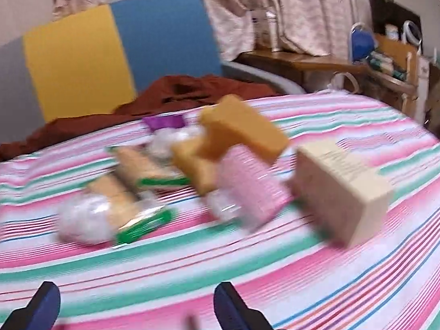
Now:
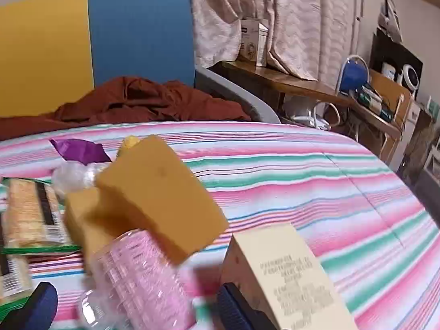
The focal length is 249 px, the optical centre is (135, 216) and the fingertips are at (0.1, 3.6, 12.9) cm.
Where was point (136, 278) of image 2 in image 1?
[247, 172]
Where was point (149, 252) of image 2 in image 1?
[249, 156]
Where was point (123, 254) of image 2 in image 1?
[235, 159]
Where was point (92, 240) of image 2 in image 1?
[203, 165]
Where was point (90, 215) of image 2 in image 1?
[198, 152]
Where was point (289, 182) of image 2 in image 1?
[323, 131]
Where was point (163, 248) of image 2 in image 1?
[257, 152]
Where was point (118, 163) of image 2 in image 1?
[217, 108]
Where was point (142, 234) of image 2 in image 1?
[242, 147]
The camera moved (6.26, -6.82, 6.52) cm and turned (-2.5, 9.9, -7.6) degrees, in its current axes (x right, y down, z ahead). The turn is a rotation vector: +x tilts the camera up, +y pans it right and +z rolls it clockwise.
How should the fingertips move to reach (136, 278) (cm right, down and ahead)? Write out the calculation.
Match in image 1: (247, 172)
Lens distortion: significant, but it mostly cancels in the depth
With the camera's turn undone = (247, 172) rotated by (2.5, -9.9, 7.6) degrees = (204, 175)
Parallax in y = 175 - 278 = -103 px
Pixels from centre = 175 - 216 = -41 px
Depth = (focal length * move down - pixels from centre * move ahead) / parallax = (249 * (-6.82) - (-41) * 6.52) / (-103) = (-1698.18 - (-267.32)) / (-103) = -1430.86 / (-103) = 13.9 cm
Right of the camera = (x - centre x) * depth / focal length = (136 - 135) * 13.9 / 249 = 0.1 cm
Down from the camera = (y - centre y) * depth / focal length = (278 - 216) * 13.9 / 249 = 3.5 cm
From the fingertips = (right, down, depth) - fingertips = (0.1, 3.5, 13.9) - (0.1, 3.6, 12.9) = (0.0, -0.1, 1.0) cm
Between the fingers? maybe
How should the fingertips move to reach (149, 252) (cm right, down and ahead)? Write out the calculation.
Match in image 1: (249, 156)
Lens distortion: significant, but it mostly cancels in the depth
With the camera's turn undone = (249, 156) rotated by (2.5, -9.9, 7.6) degrees = (208, 161)
Parallax in y = 161 - 252 = -91 px
Pixels from centre = 161 - 216 = -55 px
Depth = (focal length * move down - pixels from centre * move ahead) / parallax = (249 * (-6.82) - (-55) * 6.52) / (-91) = (-1698.18 - (-358.6)) / (-91) = -1339.58 / (-91) = 14.7 cm
Right of the camera = (x - centre x) * depth / focal length = (149 - 135) * 14.7 / 249 = 0.8 cm
Down from the camera = (y - centre y) * depth / focal length = (252 - 216) * 14.7 / 249 = 2.1 cm
From the fingertips = (right, down, depth) - fingertips = (0.8, 2.1, 14.7) - (0.1, 3.6, 12.9) = (0.7, -1.5, 1.8) cm
Between the fingers? no
